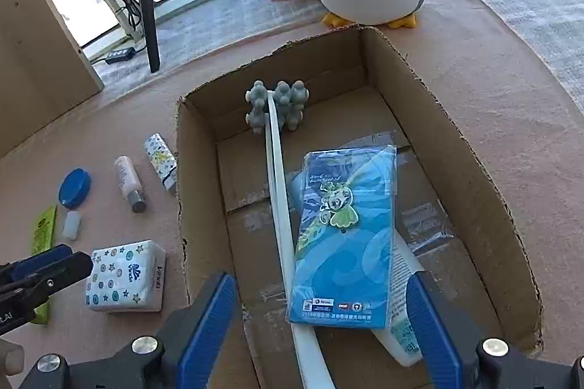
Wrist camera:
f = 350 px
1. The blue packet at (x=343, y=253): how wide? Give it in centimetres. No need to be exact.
~6cm
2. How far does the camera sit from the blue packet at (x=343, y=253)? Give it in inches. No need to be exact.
~8in
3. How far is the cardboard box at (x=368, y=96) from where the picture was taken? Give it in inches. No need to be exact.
~12in
